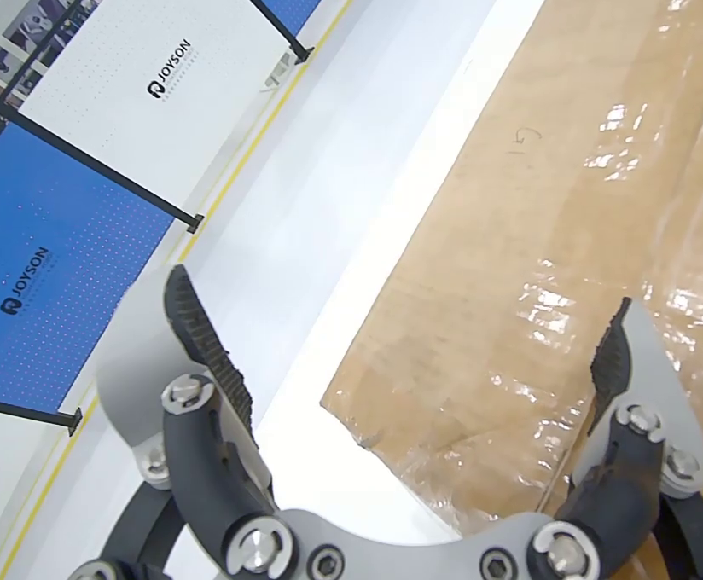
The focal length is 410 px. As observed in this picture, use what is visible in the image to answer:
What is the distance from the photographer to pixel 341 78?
7.937 feet

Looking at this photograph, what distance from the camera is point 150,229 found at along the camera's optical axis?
2.67 meters

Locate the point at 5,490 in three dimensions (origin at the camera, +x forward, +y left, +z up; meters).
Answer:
(2.533, 2.041, -1.176)

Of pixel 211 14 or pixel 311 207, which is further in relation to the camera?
pixel 211 14

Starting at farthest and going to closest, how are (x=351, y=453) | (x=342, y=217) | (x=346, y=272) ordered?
(x=342, y=217), (x=346, y=272), (x=351, y=453)

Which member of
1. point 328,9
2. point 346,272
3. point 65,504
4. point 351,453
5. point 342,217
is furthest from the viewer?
point 328,9

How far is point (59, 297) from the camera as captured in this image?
2471 millimetres

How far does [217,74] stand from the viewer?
106.29 inches

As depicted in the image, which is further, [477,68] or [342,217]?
[342,217]

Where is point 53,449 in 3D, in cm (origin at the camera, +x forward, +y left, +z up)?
(262.2, 179.9, -95.9)

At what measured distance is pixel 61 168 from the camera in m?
2.36

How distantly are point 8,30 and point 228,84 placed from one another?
334.2 centimetres

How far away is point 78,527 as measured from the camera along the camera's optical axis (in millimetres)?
2068

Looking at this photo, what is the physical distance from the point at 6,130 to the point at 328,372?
2631 mm

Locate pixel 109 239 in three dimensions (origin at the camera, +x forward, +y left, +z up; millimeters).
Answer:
(2552, 1419, 300)

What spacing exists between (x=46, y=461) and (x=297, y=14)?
3348 mm

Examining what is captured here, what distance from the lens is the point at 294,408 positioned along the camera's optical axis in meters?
0.45

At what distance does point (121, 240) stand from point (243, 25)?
63.07 inches

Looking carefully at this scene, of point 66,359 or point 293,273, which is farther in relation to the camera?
point 66,359

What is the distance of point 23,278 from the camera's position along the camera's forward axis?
2.36 meters

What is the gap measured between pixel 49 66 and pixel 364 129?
1799 millimetres

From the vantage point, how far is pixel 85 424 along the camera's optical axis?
2511 mm

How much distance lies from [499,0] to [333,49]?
2482mm
